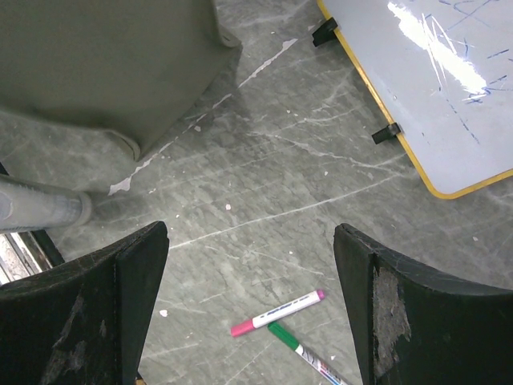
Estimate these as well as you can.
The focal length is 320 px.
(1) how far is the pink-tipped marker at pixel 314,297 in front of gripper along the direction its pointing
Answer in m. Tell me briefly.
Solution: Approx. 0.058 m.
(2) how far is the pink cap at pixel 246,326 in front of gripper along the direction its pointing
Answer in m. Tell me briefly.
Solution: Approx. 0.033 m.
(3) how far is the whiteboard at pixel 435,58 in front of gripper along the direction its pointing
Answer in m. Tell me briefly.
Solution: Approx. 0.236 m.
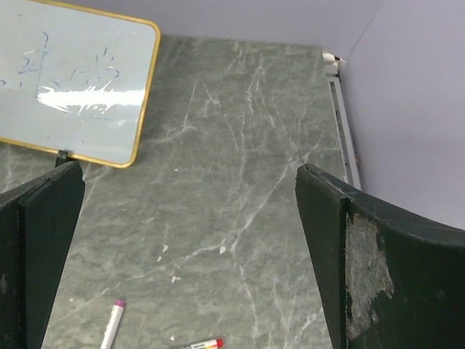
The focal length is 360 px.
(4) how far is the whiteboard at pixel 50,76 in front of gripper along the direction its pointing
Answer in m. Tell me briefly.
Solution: Approx. 0.298 m.
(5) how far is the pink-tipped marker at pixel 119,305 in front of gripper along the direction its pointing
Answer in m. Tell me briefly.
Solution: Approx. 0.027 m.
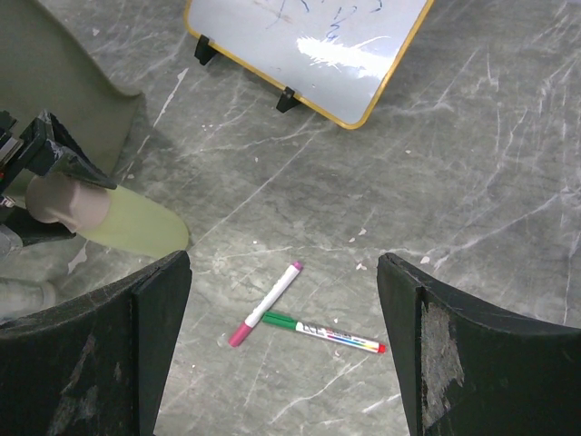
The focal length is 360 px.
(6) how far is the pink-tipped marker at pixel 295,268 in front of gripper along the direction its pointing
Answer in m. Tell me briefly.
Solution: Approx. 0.136 m.
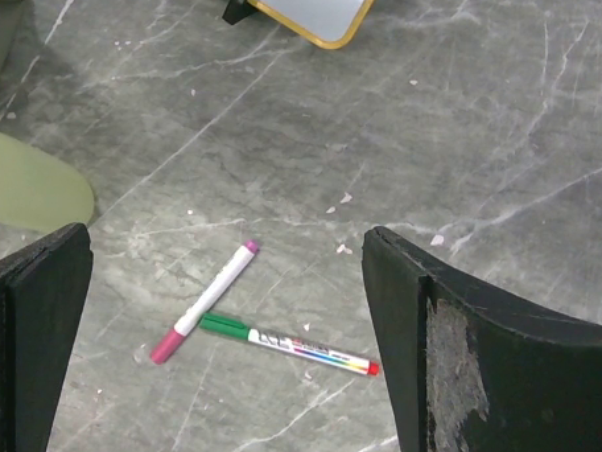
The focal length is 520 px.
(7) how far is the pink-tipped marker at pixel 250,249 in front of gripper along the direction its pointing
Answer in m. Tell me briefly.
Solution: Approx. 0.137 m.
